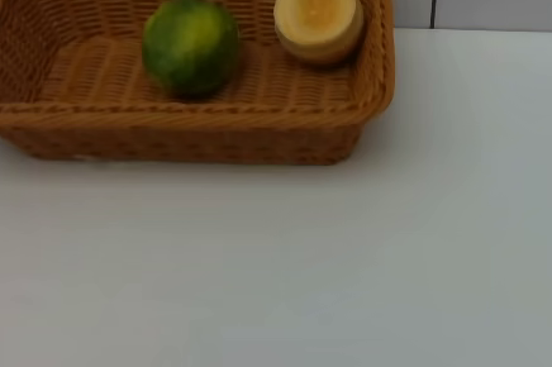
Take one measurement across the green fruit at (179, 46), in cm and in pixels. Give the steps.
True size: about 6.8 cm
Edges: (143, 46), (239, 46)
Size in the image = 239 - 143 = 96 px
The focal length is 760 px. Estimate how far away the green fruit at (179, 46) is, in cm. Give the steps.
Depth = focal length * true size / size in the image = 760 * 6.8 / 96 = 53.8 cm
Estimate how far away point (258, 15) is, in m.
0.62
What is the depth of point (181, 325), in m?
0.44
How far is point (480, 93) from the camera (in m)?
0.59
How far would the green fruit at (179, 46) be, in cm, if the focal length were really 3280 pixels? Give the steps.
Depth = focal length * true size / size in the image = 3280 * 6.8 / 96 = 232.3 cm
